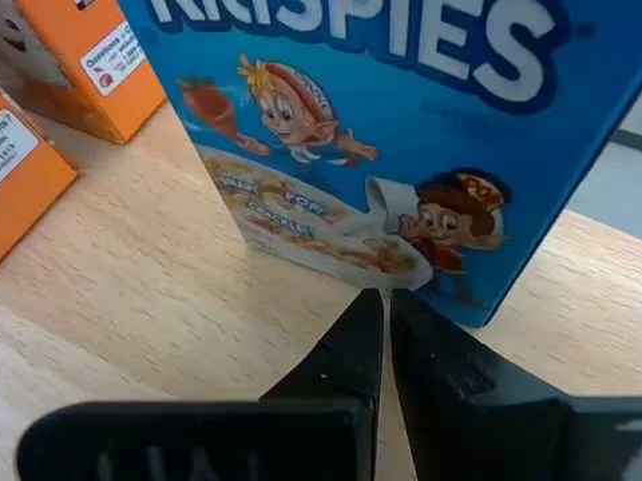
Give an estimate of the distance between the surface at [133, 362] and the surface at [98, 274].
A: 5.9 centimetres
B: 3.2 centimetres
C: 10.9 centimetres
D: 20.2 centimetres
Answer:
B
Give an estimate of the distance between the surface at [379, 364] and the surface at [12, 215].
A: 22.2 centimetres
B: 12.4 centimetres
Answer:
B
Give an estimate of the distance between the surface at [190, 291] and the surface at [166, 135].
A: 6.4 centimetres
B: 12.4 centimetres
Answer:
A
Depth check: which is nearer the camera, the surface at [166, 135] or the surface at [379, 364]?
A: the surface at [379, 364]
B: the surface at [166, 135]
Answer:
A
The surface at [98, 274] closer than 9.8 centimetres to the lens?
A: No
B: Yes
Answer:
A
